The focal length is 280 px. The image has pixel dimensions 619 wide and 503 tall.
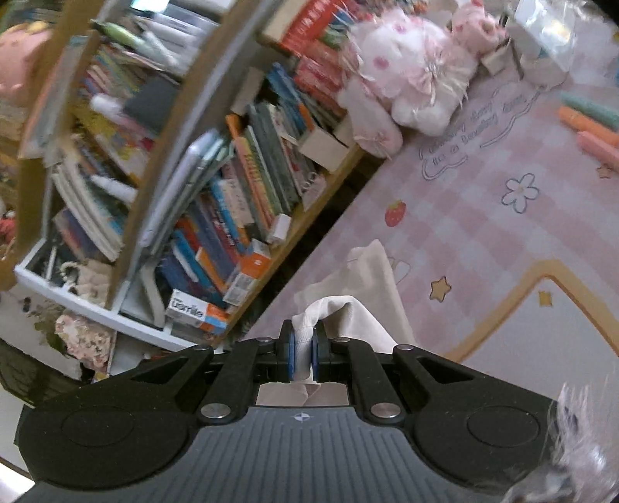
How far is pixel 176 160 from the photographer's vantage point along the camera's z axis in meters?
0.470

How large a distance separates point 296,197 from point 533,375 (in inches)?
19.35

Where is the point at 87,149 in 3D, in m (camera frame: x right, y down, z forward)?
(-0.431, -0.222, 0.441)

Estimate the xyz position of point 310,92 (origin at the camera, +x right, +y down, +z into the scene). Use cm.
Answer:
(2.0, -27.9, 43.0)

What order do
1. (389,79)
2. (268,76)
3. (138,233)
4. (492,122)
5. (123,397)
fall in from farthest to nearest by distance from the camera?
(138,233)
(268,76)
(389,79)
(492,122)
(123,397)

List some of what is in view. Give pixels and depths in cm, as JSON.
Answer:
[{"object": "pink cover", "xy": [484, 217], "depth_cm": 24.0}, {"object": "pink plush toy", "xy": [418, 77], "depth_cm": 28.8}]

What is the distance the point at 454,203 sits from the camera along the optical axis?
0.281 metres

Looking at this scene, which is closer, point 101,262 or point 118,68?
point 118,68

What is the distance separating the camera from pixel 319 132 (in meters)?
0.439

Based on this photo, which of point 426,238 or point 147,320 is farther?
point 147,320

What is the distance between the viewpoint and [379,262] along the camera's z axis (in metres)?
0.337

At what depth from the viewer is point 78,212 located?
1.303 feet

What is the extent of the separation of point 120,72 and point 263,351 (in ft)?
1.692

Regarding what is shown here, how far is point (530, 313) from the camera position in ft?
0.550

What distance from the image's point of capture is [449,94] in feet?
0.923

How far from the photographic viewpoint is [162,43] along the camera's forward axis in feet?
0.939

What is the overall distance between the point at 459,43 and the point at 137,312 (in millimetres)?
878

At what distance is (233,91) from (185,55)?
8.04 inches
